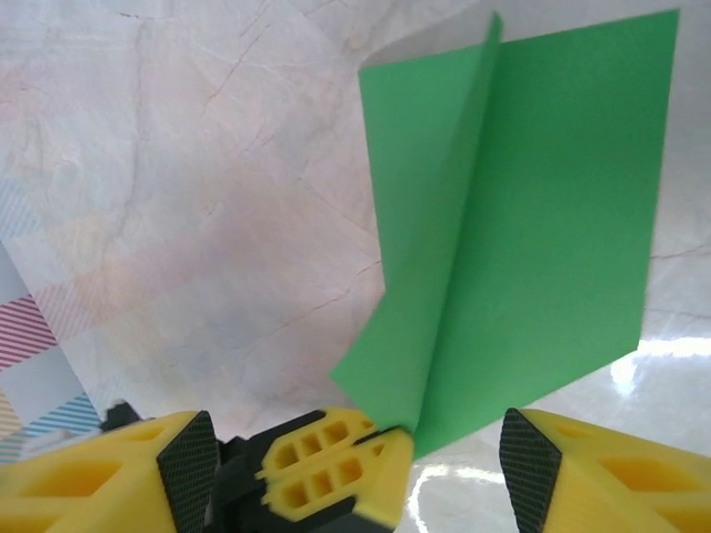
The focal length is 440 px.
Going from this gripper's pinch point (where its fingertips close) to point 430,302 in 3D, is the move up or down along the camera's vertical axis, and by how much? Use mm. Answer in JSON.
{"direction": "up", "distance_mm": 22}

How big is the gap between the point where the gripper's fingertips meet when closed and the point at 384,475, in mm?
98

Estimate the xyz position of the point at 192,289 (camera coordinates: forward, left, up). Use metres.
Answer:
(0.311, 0.113, -0.015)

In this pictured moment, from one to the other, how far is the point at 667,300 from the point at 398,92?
4.37 inches

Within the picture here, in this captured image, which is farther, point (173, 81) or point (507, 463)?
point (173, 81)

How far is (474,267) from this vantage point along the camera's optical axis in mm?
164

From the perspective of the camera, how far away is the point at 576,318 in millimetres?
149

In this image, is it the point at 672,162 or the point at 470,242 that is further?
the point at 470,242

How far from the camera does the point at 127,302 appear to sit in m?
0.398

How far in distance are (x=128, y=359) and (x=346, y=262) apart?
35.4 cm

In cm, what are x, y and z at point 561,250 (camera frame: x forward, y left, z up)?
(14.4, -7.0, 0.6)

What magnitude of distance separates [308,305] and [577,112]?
0.517 ft

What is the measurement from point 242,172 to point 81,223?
9.84 inches

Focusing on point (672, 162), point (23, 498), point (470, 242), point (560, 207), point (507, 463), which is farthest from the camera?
point (470, 242)

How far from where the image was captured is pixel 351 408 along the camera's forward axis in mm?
250

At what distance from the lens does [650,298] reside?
134mm

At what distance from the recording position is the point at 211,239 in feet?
0.888

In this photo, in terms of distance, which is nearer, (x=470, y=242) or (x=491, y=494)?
(x=470, y=242)

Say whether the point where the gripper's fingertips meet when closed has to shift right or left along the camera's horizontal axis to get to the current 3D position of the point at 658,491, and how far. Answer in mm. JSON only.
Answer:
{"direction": "right", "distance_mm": 43}

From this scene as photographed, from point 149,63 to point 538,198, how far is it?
220mm

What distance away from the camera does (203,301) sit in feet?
1.009

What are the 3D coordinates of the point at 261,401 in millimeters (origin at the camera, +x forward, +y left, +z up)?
(313, 64, -96)

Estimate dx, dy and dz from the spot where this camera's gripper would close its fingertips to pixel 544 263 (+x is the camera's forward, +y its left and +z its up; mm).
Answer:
(56, -65, 37)

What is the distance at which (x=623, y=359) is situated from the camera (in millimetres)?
146

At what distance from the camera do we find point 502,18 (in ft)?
0.423

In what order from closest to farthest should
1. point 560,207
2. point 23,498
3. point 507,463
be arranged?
point 23,498, point 507,463, point 560,207

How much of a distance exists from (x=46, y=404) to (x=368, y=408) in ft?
2.196
